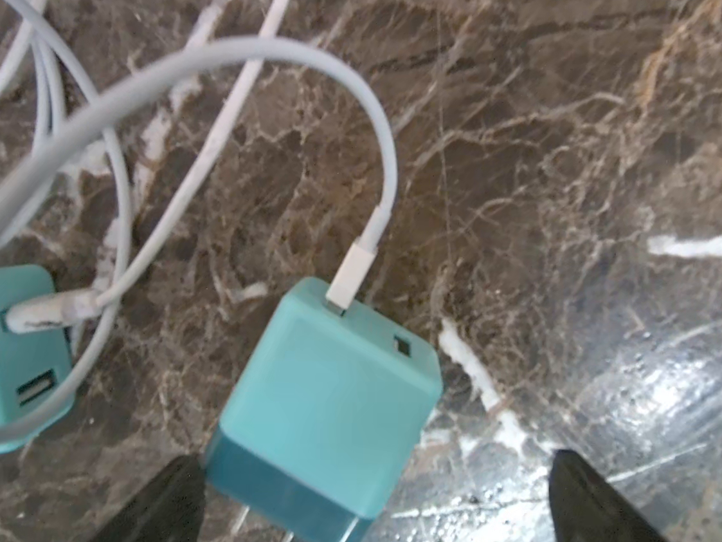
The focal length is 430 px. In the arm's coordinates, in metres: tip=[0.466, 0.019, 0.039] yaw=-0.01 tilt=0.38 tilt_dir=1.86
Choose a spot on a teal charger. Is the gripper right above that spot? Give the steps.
Teal charger: pixel (336, 394)
Going straight down, the gripper lands at: (371, 474)
Offset right in the picture ≈ -0.007 m
Offset up in the picture ≈ 0.018 m
Picture right, in the arm's axes = (cos(yaw), sin(yaw)) = (cos(-0.01), sin(-0.01)) = (1.000, -0.010)
Picture up, in the arm's axes = (-sin(yaw), cos(yaw)) = (0.010, 1.000)
Move = offset right * picture right + offset up * picture up = -0.007 * (1.000, -0.010) + 0.018 * (0.010, 1.000) = (-0.007, 0.018) m
Goal = tip + move = (0.466, 0.019) + (-0.007, 0.018) = (0.459, 0.037) m
Distance to move = sqrt((-0.007)^2 + 0.018^2) = 0.019 m
Lined up (within 0.02 m)? 0.019 < 0.02, so yes
